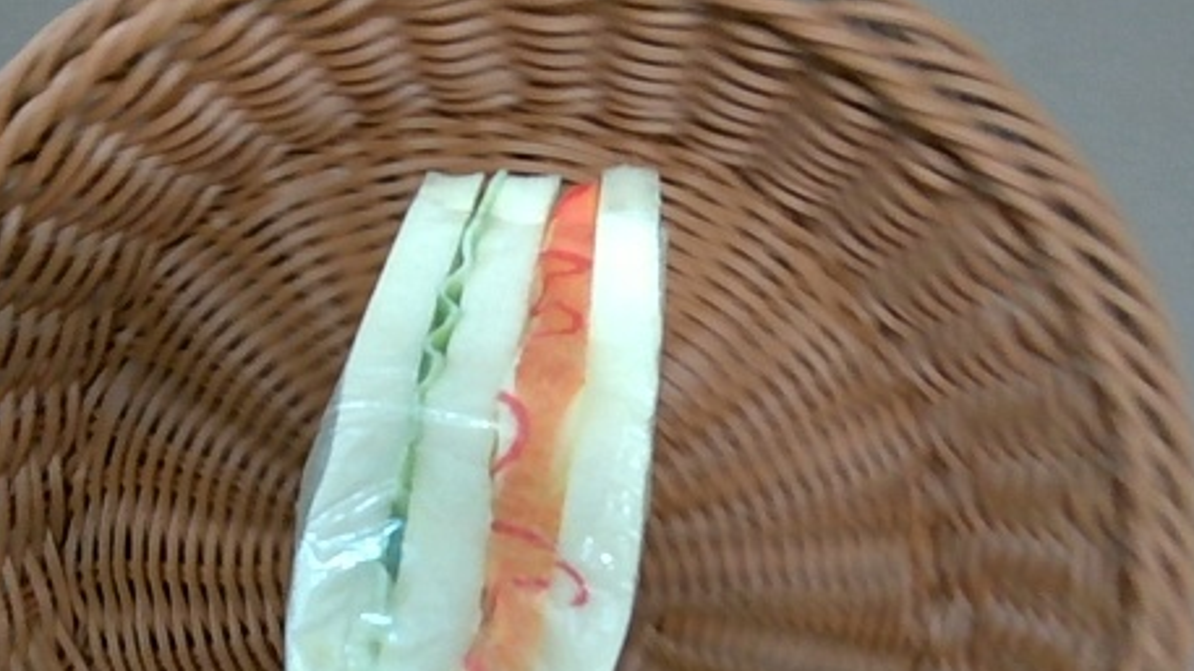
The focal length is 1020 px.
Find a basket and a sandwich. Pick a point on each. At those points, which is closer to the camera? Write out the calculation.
Basket: at (905, 463), depth ≈ 24.7 cm
Sandwich: at (487, 513), depth ≈ 14.8 cm
Depths: 14.8 < 24.7
Closer: sandwich
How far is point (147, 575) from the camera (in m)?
0.256
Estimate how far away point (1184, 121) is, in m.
0.246
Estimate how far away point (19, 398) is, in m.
0.234
